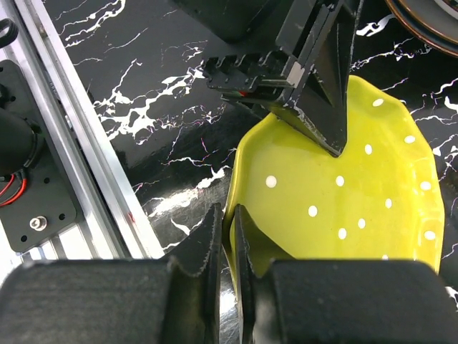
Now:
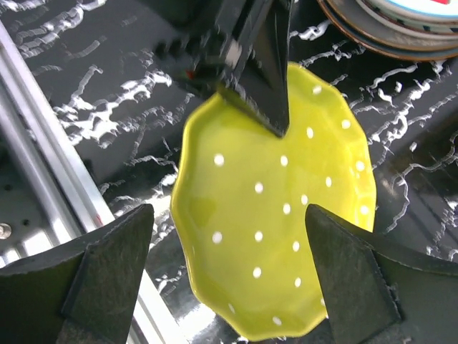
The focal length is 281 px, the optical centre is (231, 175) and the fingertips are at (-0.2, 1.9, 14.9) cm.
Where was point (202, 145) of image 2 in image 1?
[254, 166]
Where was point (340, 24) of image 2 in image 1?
[405, 20]
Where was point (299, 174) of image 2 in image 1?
[356, 196]
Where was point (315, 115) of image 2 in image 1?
[375, 130]
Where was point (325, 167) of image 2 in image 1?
[385, 187]
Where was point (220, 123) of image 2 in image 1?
[272, 141]
